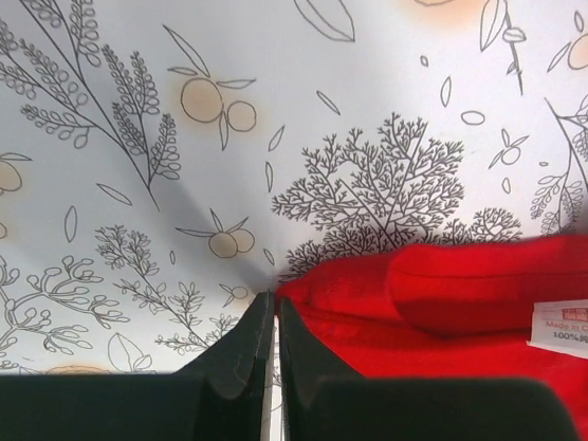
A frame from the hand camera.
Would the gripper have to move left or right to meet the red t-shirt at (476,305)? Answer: right
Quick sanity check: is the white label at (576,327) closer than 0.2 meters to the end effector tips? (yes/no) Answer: yes
